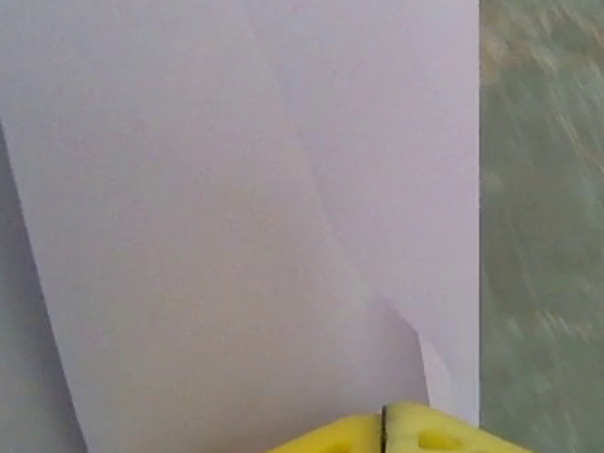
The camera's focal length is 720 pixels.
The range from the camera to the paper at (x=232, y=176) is 9.5 cm.
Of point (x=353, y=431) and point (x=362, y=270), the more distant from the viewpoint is point (x=362, y=270).
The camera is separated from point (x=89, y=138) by 8.4 cm.
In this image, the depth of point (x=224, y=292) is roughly 9.3 cm.
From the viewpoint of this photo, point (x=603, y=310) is 13.3 cm away.
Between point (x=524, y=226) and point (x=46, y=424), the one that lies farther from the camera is point (x=524, y=226).
